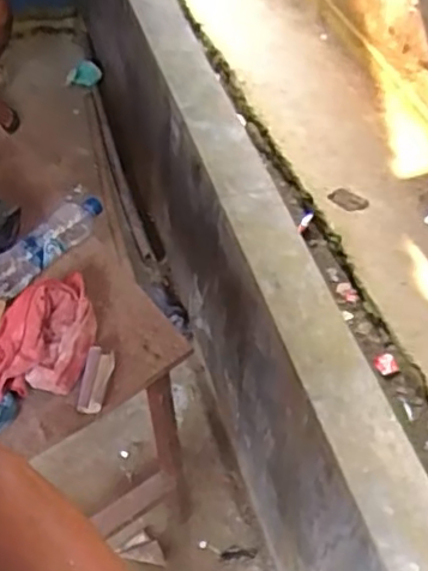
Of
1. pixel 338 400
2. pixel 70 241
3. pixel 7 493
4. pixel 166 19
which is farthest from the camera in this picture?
pixel 166 19

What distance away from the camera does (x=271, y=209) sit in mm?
1271

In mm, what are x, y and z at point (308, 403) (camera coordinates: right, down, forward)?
(137, 172, 1042)

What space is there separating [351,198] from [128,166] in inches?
44.75

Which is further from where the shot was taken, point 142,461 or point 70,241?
point 142,461

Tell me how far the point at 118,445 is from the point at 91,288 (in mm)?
542

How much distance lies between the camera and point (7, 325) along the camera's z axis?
1.044 meters

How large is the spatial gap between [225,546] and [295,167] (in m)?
1.782

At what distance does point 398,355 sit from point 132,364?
5.186 ft

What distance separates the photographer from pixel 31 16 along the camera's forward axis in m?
2.398

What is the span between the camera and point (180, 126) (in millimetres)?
1437

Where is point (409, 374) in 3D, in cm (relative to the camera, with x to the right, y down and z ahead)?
(64.6, 29.8, 240.1)

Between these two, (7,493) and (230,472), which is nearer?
(7,493)

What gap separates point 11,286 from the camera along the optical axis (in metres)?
1.134

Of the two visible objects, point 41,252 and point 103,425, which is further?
point 103,425

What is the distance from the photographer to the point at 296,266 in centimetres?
119.3

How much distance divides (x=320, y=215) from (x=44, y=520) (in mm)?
2502

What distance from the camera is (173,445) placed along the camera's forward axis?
1211mm

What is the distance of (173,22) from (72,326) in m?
0.867

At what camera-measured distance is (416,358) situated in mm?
2414

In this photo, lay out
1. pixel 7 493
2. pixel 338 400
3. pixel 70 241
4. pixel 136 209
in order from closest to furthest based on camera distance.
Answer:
pixel 7 493 → pixel 338 400 → pixel 70 241 → pixel 136 209

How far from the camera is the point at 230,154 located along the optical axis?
4.357 ft

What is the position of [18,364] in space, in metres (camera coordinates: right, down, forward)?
(-0.282, 0.113, 1.011)
